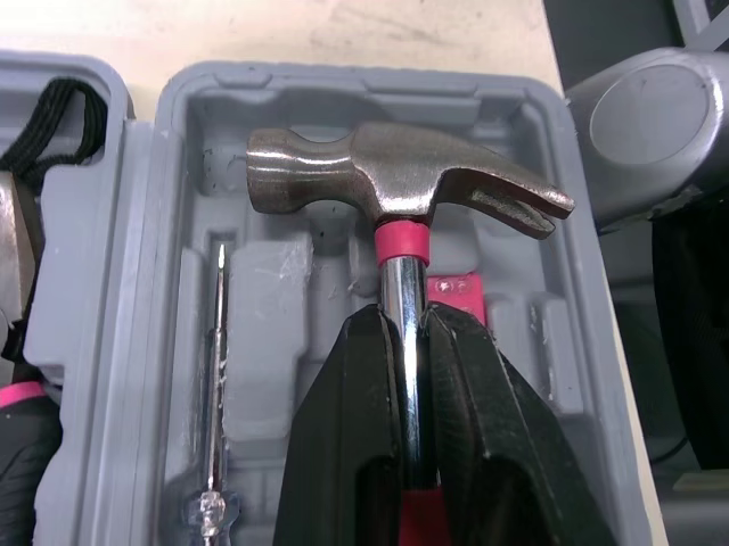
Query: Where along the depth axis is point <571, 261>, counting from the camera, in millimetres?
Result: 123 millimetres
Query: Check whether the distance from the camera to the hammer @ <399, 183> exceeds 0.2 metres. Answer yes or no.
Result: no
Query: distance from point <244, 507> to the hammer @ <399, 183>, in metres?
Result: 0.084 metres
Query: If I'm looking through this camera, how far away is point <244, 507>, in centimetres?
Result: 10.5 centimetres
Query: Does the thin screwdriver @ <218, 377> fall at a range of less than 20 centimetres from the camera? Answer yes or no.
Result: yes
